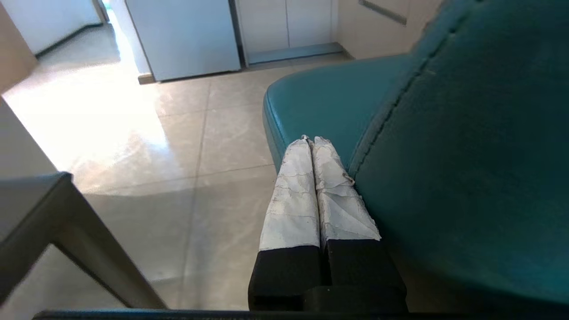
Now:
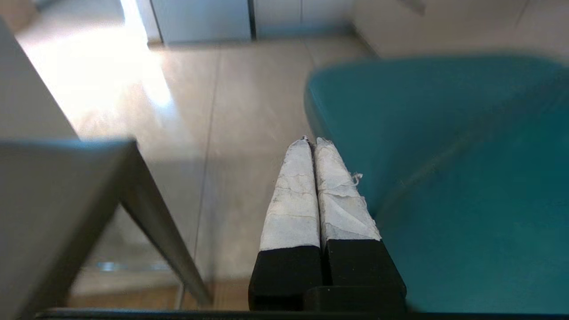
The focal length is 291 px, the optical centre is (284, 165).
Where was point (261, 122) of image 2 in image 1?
[251, 147]
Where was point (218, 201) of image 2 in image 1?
[206, 234]
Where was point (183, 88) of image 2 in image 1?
[173, 120]
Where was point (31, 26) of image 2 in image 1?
[31, 73]
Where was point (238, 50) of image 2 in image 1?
[229, 79]
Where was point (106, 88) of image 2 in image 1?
[97, 127]
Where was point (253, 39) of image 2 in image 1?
[243, 67]
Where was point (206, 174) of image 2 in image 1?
[194, 206]
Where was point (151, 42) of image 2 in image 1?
[143, 79]
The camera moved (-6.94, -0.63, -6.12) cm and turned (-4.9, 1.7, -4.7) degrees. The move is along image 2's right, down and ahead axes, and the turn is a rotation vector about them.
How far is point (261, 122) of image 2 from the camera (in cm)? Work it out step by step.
In image 1: (251, 147)
Lens distortion: small
Without the rotation = (251, 147) rotated by (4.9, -1.7, 4.7) degrees = (245, 119)
Shift in x = 245 − 261 = -16 px
Pixels from centre = 245 − 284 = -39 px
Depth = (focal length × move right − pixels from centre × move ahead) / shift = (291 × (-6.94) − (-39) × (-6.12)) / (-16) = (-2019.54 − 238.68) / (-16) = -2258.22 / (-16) = 141.1 cm
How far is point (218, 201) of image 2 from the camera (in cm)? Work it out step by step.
In image 1: (206, 234)
Lens distortion: small
Without the rotation = (206, 234) rotated by (4.9, -1.7, 4.7) degrees = (194, 202)
Shift in x = 194 − 218 = -24 px
Pixels from centre = 194 − 284 = -90 px
Depth = (focal length × move right − pixels from centre × move ahead) / shift = (291 × (-6.94) − (-90) × (-6.12)) / (-24) = (-2019.54 − 550.8) / (-24) = -2570.34 / (-24) = 107.1 cm
